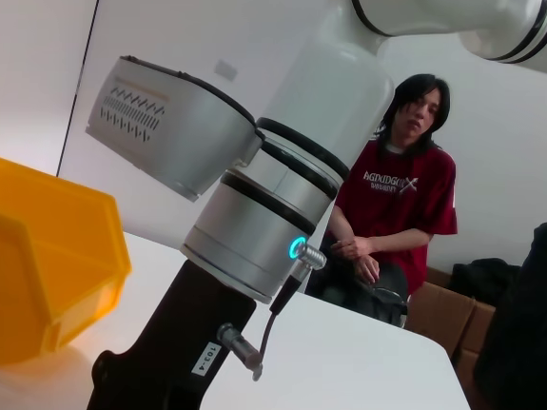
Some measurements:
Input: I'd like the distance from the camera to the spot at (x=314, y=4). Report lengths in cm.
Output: 79.0
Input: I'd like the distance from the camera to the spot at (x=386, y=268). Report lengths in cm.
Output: 207.2
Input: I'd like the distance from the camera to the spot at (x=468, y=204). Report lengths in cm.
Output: 286.5
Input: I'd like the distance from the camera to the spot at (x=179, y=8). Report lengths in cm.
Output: 80.9
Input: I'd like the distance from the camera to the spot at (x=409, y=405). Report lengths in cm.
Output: 58.5
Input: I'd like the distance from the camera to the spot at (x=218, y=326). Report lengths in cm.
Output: 32.1
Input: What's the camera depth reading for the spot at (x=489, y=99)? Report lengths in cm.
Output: 276.0
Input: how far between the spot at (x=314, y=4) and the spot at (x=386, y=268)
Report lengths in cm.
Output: 141.8
